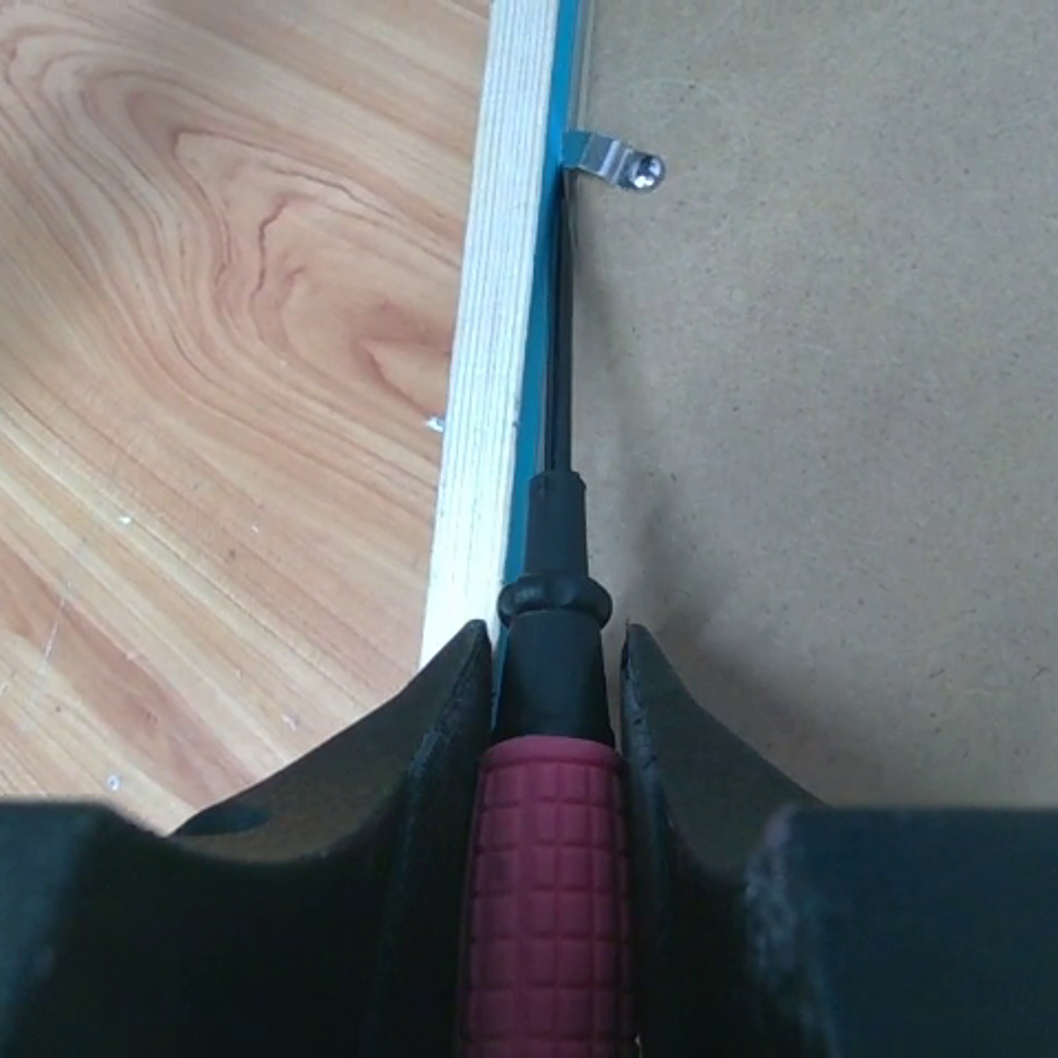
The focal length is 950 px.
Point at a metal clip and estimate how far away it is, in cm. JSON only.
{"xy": [600, 155], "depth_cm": 17.9}
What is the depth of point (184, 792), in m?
0.191
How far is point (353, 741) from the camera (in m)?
0.097
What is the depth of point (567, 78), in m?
0.185
